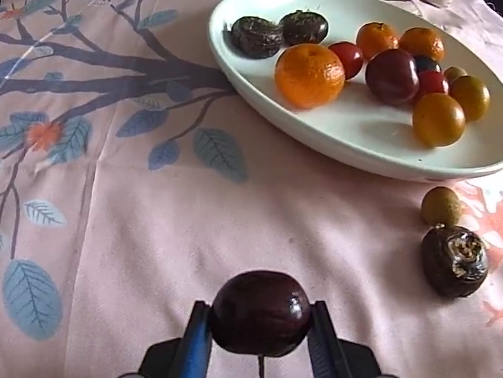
Input: If the red tomato located at (347, 53) and the small tan round fruit located at (439, 208) were swept rightward together in the camera's view, which of the red tomato located at (347, 53) or the small tan round fruit located at (439, 208) would be at the back, liable to be bumped from behind?
Output: the red tomato
Input: If this photo were flipped top-to-bottom, on which side of centre would the small tan round fruit located at (439, 208) be: right or left?
Output: right
Input: Which side of the photo is the white plate located at (365, 133) on, left or right?
Output: right
Input: When adding a border on one side to centre the red tomato located at (347, 53), which side is left without a border, right or left?
Output: left
